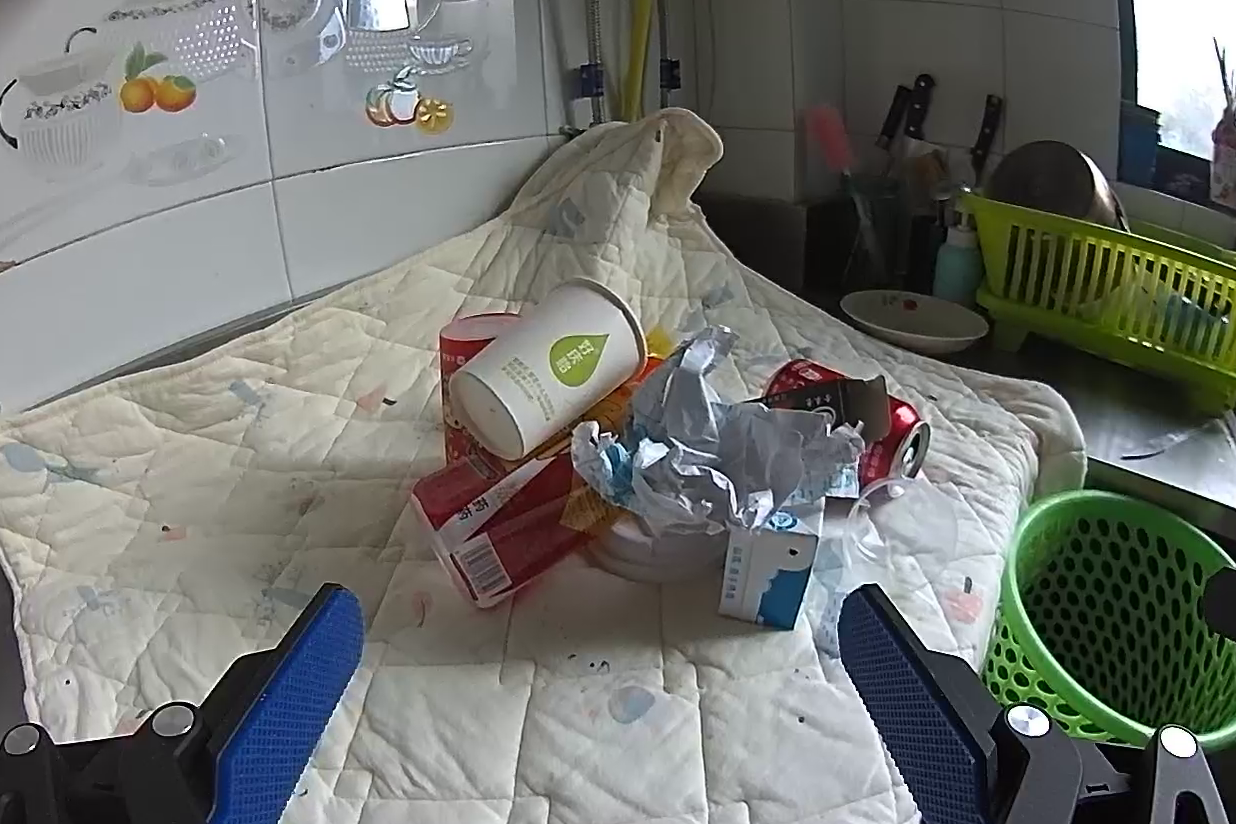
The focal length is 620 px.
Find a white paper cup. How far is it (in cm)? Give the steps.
Position in the image: (576, 348)
Opposite edges: (473, 433), (626, 304)
Span in pixels = sqrt((626 - 473)^2 + (433 - 304)^2) = 200 px
Physical span ≈ 10.1 cm
Distance = focal length * physical span / span in pixels = 620 * 10.1 / 200 = 31.3 cm
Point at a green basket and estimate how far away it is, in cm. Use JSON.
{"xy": [1104, 637], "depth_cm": 41.8}
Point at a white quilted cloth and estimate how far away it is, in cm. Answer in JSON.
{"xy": [598, 822], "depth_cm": 20.3}
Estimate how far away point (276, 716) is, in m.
0.075
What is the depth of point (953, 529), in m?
0.342
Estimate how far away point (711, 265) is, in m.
0.678
